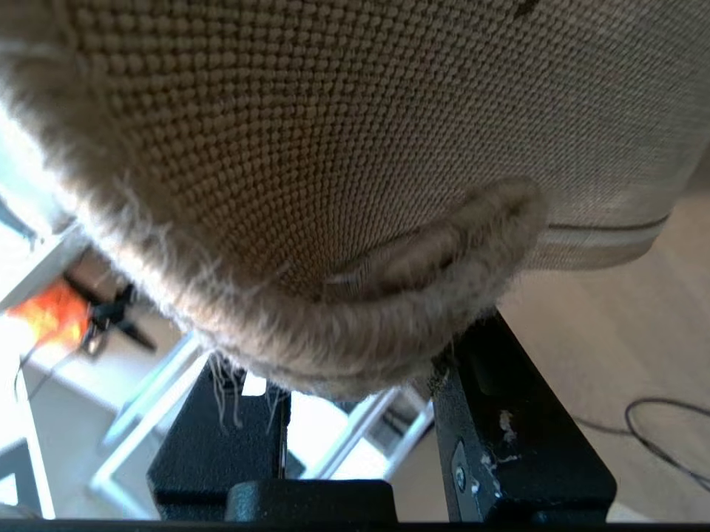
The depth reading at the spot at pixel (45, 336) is 1.39 m.
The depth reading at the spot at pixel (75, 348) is 1.45 m.
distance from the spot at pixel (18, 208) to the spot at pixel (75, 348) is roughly 0.65 m
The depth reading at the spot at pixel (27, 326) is 1.36 m.
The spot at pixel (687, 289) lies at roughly 0.41 m from the camera.
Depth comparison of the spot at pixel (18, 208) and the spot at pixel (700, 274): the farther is the spot at pixel (18, 208).
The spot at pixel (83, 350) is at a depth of 1.50 m.
